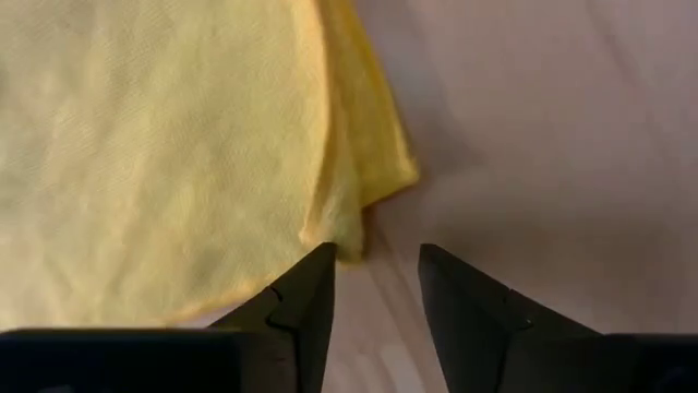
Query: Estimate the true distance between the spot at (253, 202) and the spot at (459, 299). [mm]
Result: 79 mm.
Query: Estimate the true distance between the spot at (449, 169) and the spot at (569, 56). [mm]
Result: 43 mm.
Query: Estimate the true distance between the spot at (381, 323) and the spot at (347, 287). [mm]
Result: 16 mm.
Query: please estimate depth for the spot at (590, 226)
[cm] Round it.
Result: 10 cm.
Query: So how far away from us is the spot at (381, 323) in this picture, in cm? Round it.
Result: 12 cm.
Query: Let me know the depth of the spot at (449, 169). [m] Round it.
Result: 0.11 m.
